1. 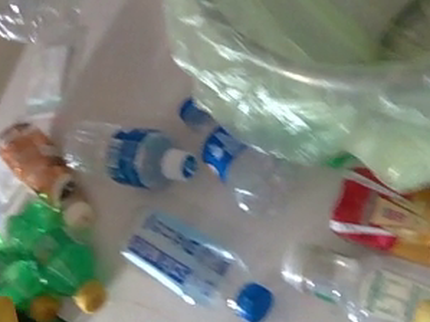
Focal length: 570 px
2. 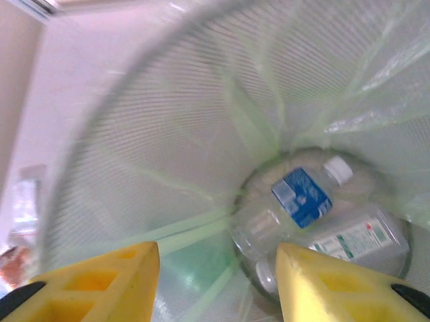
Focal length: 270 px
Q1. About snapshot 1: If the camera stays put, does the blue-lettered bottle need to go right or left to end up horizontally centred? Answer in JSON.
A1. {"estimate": "right"}

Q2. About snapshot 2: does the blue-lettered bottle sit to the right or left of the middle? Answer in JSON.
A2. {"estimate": "right"}

